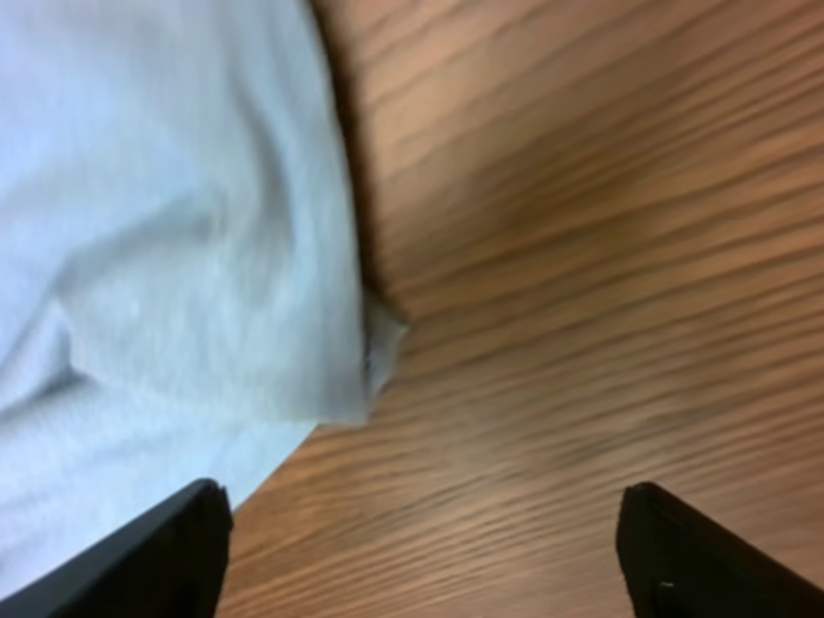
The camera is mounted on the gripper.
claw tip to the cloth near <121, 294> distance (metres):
0.140
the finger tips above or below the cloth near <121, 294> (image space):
below
